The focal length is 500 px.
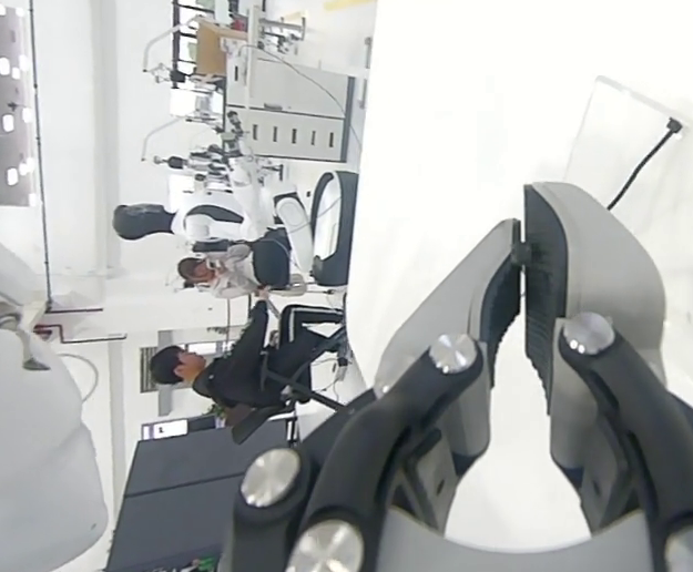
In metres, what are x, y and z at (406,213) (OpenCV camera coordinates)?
(0.055, -0.065, 0.450)

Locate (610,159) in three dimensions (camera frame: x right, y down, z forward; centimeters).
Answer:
(10.9, -5.3, 18.3)

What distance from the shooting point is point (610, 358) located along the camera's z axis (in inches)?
2.99

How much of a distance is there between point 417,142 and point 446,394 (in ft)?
1.212

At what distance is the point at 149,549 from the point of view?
192.54 inches

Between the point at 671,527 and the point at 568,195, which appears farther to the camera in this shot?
the point at 568,195

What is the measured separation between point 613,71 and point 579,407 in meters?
0.166

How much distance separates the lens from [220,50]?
112.89 inches

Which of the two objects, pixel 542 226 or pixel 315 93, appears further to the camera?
pixel 315 93

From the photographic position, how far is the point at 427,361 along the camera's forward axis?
0.291ft

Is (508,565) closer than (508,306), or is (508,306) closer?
(508,565)

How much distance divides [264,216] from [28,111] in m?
4.636

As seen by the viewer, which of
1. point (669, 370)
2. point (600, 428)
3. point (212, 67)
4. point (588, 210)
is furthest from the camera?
point (212, 67)

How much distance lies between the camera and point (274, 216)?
319.2cm

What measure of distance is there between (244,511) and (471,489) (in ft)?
0.900

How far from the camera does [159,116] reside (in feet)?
21.326

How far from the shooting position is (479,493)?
12.32 inches

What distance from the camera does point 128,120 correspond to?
21.303 ft

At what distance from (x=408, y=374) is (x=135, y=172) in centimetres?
717.7

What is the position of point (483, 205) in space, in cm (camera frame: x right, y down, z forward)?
(8.5, -5.0, 30.0)

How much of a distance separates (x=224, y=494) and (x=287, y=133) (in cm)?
329.0

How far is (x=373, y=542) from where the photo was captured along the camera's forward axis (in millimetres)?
68

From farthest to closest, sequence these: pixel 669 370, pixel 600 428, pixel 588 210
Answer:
pixel 669 370, pixel 588 210, pixel 600 428
